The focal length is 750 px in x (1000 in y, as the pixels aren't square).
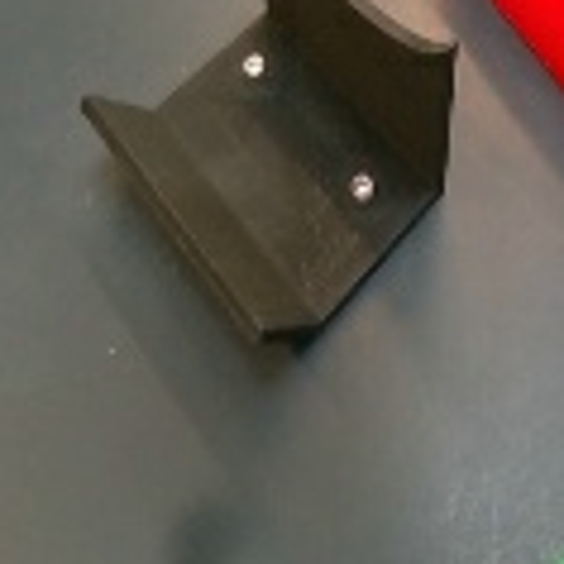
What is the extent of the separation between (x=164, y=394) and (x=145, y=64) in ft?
0.448

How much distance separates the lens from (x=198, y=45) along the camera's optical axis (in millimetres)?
385

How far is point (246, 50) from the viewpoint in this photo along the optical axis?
0.370 m

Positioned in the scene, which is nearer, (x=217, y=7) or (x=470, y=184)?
(x=470, y=184)

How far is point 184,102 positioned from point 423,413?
0.523ft

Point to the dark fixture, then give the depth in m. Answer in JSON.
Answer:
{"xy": [279, 169], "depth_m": 0.341}

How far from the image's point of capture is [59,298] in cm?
33.7

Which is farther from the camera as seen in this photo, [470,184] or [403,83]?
[470,184]

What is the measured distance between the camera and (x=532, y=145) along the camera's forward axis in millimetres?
339

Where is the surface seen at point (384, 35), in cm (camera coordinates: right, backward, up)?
(4.2, -30.0, 7.6)

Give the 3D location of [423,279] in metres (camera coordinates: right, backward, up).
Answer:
(0.061, -0.320, 0.001)

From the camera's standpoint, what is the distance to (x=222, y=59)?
1.212 feet

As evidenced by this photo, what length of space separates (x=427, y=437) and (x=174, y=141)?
6.06 inches

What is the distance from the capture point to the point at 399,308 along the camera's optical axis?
31.6cm

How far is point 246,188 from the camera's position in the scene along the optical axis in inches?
13.36

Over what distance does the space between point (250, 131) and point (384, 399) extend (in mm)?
115

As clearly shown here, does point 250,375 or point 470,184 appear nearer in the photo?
point 250,375

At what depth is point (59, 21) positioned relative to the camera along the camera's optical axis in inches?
15.77
